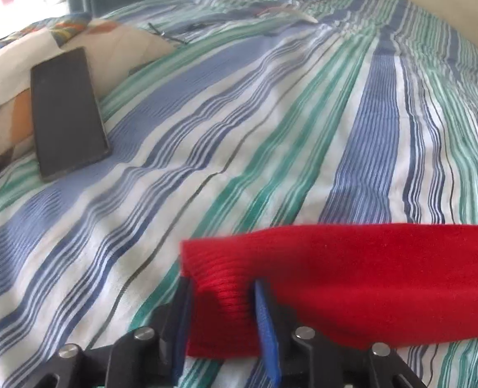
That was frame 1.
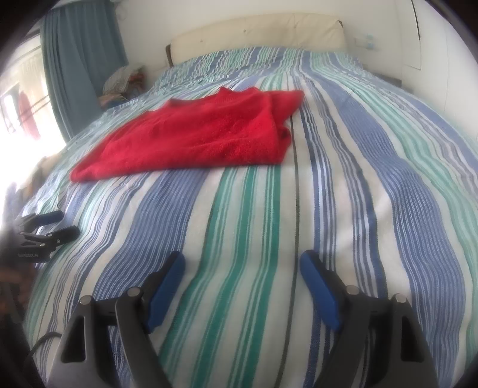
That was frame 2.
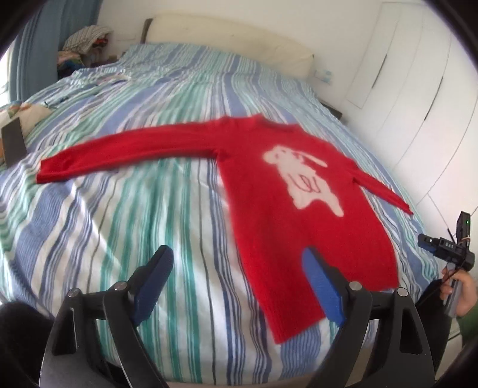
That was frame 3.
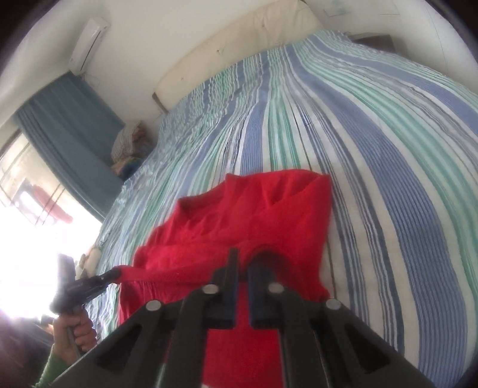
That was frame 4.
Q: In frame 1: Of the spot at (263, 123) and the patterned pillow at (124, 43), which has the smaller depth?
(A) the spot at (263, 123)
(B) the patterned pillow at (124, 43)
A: A
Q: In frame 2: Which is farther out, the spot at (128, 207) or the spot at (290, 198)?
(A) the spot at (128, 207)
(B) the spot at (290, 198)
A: A
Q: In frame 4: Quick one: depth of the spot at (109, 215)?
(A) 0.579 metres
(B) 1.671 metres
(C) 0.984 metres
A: C
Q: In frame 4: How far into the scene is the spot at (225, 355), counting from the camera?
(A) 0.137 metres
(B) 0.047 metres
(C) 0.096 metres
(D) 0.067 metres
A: A
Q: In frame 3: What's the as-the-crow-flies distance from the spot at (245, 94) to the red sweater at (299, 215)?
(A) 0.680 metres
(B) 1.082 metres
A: A
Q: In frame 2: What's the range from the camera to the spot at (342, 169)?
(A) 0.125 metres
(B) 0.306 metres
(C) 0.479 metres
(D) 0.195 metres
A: A
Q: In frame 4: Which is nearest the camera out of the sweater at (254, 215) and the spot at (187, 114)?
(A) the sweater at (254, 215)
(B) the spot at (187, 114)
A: A
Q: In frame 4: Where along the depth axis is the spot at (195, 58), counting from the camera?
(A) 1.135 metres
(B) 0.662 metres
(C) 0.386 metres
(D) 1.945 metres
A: A
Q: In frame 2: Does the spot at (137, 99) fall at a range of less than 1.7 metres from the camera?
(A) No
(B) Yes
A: B
